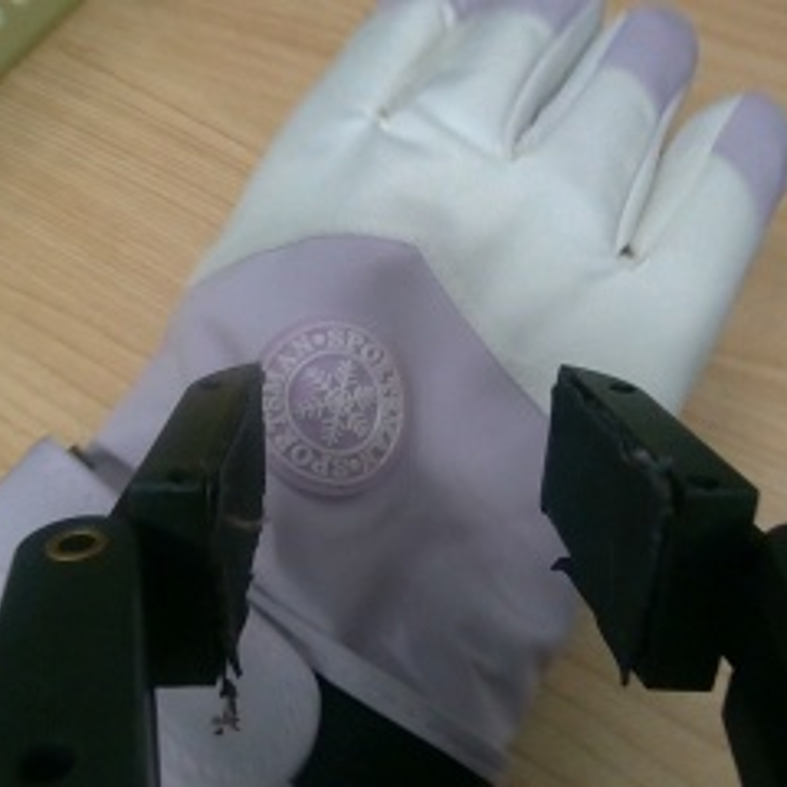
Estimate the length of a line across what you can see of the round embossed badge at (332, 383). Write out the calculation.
Real span ≈ 2.5 cm
Edges: (332, 322), (332, 493)
Apparent span = 493 - 322 = 171 px
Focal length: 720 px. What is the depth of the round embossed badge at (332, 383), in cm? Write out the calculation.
Distance = focal length · real span / apparent span = 720 · 2.5 / 171 = 10.5 cm
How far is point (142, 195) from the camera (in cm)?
24.5
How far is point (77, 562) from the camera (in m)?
0.06
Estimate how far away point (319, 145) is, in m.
0.14
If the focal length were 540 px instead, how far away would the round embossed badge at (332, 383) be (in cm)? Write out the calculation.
Distance = focal length · real span / apparent span = 540 · 2.5 / 171 = 7.9 cm
